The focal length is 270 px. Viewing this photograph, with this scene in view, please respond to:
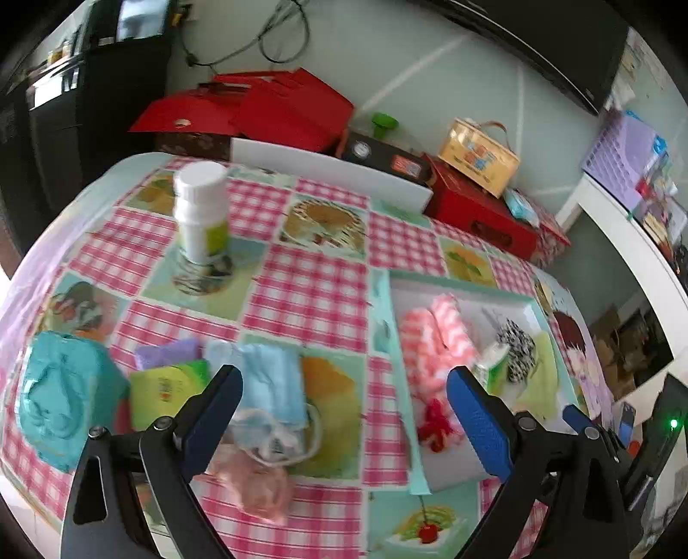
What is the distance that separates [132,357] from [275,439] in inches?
5.95

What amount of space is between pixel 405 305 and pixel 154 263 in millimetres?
293

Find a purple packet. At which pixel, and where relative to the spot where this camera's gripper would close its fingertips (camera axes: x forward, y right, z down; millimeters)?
(170, 353), offset (50, -142, 12)

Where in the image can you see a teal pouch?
(65,396)

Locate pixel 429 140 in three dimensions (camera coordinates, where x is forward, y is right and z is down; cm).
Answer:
(65.2, 25.5, -45.7)

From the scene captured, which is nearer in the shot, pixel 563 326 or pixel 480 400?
pixel 480 400

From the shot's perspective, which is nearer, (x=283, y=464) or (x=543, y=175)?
(x=283, y=464)

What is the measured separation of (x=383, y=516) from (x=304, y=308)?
21.0cm

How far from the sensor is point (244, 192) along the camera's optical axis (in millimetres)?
353

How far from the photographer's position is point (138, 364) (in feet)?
0.54

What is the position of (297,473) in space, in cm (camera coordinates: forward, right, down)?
(16.6, -3.5, 13.5)

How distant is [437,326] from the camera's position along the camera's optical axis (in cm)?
25.9

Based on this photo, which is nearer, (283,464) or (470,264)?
(283,464)

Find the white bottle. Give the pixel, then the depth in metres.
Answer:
(202, 215), 0.211 metres

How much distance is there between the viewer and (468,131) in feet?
1.73

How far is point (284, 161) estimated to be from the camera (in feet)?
1.45

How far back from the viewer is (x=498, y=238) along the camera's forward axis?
568 mm

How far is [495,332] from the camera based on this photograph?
32.1cm

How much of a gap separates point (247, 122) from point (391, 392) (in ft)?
1.66

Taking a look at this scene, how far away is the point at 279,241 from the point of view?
313mm
